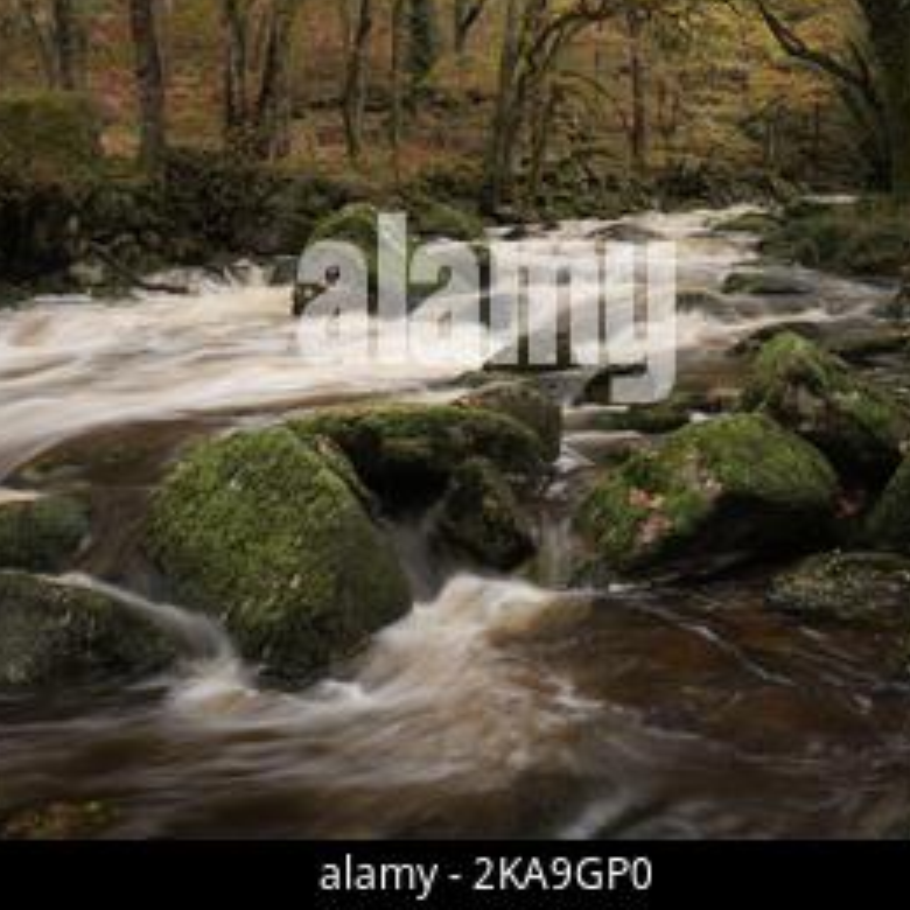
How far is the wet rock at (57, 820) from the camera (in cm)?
410.9
